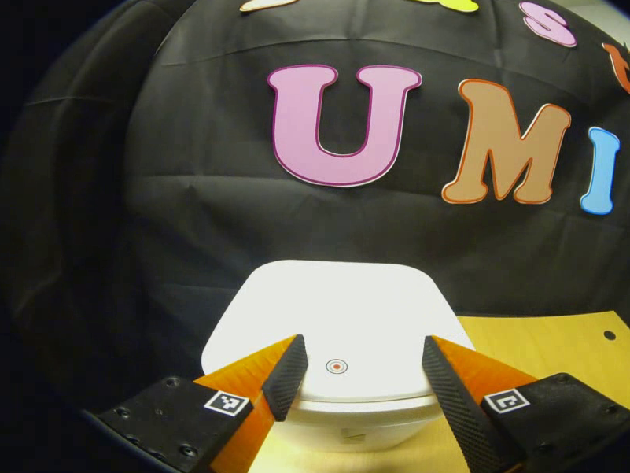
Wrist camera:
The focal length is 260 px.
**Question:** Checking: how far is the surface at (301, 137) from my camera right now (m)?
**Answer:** Roughly 0.467 metres.

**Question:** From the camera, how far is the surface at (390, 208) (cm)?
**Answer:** Roughly 48.9 centimetres.

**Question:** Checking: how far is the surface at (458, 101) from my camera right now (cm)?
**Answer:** Roughly 34.9 centimetres.

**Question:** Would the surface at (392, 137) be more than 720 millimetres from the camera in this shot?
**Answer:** No.

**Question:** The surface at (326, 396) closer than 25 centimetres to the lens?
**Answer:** Yes.

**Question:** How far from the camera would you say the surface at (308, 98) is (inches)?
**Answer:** Roughly 16.7 inches.

